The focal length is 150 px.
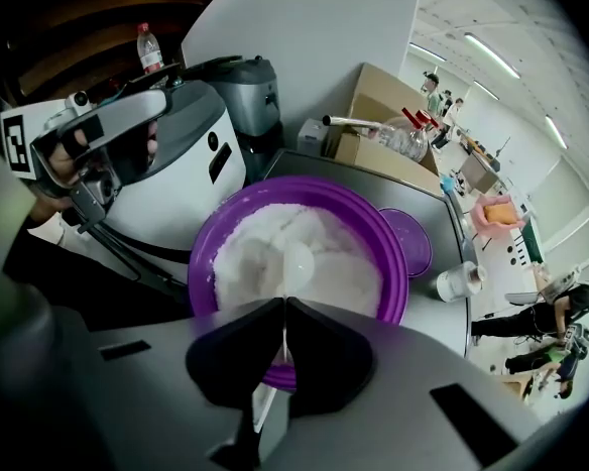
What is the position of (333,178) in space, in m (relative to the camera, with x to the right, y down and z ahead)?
(0.105, -0.153, 0.386)

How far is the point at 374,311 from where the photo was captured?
12.0cm

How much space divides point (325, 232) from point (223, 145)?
1.455ft

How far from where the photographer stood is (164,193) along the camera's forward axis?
257 mm

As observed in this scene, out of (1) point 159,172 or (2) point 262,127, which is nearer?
(1) point 159,172

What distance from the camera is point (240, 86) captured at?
1.674 ft

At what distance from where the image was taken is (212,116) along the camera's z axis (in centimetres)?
31.0

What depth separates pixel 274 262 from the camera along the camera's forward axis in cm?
14.3

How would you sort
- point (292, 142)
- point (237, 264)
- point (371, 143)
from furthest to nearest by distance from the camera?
1. point (292, 142)
2. point (371, 143)
3. point (237, 264)

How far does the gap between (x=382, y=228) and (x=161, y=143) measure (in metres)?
0.384

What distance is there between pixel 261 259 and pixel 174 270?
22.96 inches

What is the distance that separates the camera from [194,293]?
0.347 ft

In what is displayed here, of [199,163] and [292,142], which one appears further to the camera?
[292,142]

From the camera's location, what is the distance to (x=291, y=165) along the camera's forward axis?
398mm

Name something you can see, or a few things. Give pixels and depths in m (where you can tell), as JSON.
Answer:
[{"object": "purple bowl", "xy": [391, 249], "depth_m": 0.124}, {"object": "cardboard box", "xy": [376, 147], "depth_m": 0.509}, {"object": "white spoon", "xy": [295, 266], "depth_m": 0.140}, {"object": "white bottle", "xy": [459, 279]}, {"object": "white washing machine", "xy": [181, 173], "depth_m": 0.273}]

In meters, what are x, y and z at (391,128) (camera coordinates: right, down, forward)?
(0.451, -0.478, 0.537)

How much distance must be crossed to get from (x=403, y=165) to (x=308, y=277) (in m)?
0.655

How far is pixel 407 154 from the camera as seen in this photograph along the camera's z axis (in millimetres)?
516
